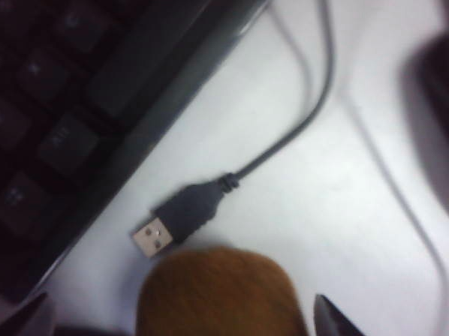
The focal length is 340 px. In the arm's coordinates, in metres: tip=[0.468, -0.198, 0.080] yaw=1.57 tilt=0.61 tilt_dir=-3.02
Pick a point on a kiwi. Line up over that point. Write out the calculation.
Kiwi: at (219, 298)
Going straight down, the gripper lands at: (188, 288)
Gap right in the picture ≈ 0.010 m
Gap up in the picture ≈ -0.002 m
Picture right, in the arm's axes = (cos(yaw), sin(yaw)) = (cos(1.57), sin(1.57)) = (0.001, 1.000)
Picture up, in the arm's axes = (-sin(yaw), cos(yaw)) = (-1.000, 0.001)
Move = gap right × picture right + gap up × picture up = 0.010 × (0.001, 1.000) + (-0.002) × (-1.000, 0.001) = (0.002, 0.010) m
Goal = tip + move = (0.468, -0.198) + (0.002, 0.010) = (0.470, -0.188) m
Length of the move = √(0.002² + 0.010²) = 0.010 m
Lined up already (within 0.02 m)? 0.010 < 0.02, so yes
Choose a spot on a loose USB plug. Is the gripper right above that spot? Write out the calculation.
Loose USB plug: at (171, 221)
Going straight down, the gripper lands at: (188, 288)
Gap right in the picture ≈ -0.011 m
Gap up in the picture ≈ 0.018 m
Picture right, in the arm's axes = (cos(yaw), sin(yaw)) = (cos(1.57), sin(1.57)) = (0.001, 1.000)
Picture up, in the arm's axes = (-sin(yaw), cos(yaw)) = (-1.000, 0.001)
Move = gap right × picture right + gap up × picture up = -0.011 × (0.001, 1.000) + 0.018 × (-1.000, 0.001) = (-0.018, -0.011) m
Goal = tip + move = (0.468, -0.198) + (-0.018, -0.011) = (0.450, -0.209) m
Length of the move = √((-0.018)² + (-0.011)²) = 0.021 m
Lined up (within 0.02 m)? 0.021 ≥ 0.02, so no
